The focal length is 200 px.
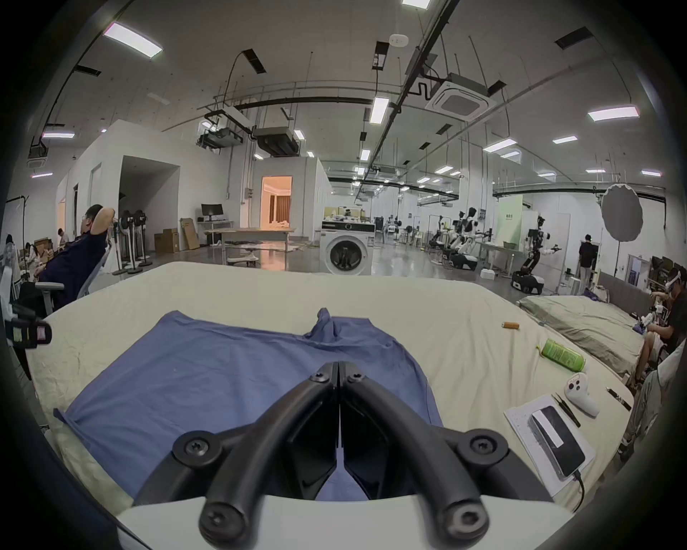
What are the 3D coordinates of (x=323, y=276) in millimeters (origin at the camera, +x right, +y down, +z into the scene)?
(-97, 4, 998)

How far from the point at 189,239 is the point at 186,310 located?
5.414 meters

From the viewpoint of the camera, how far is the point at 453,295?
838 mm

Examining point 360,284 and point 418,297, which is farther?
point 360,284

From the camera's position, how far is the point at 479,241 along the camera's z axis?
481.0 centimetres

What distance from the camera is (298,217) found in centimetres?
670.8

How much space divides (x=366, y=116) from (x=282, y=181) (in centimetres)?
407.9

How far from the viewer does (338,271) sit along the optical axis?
2237 mm

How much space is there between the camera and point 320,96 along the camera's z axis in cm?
341.3

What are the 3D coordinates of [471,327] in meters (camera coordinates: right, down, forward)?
(0.408, 0.166, 0.555)

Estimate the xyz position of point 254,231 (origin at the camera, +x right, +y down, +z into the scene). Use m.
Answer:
(-0.876, -0.439, 1.854)

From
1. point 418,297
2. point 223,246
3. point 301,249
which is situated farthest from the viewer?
point 301,249

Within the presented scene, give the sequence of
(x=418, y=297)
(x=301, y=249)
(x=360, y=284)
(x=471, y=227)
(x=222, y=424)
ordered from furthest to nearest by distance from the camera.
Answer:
(x=301, y=249) → (x=471, y=227) → (x=360, y=284) → (x=418, y=297) → (x=222, y=424)

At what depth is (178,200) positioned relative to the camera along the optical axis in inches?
153.79

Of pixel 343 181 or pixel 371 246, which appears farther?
pixel 343 181

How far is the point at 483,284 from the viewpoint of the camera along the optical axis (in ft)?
10.672

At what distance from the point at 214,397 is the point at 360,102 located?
5.173 metres

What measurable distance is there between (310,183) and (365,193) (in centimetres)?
235.3

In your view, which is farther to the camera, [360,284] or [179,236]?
[179,236]

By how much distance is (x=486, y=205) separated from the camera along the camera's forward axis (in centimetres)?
566.6

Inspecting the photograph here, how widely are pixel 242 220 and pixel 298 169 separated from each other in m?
2.558

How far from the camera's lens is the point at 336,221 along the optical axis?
2.093 metres

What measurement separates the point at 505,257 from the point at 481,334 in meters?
5.749
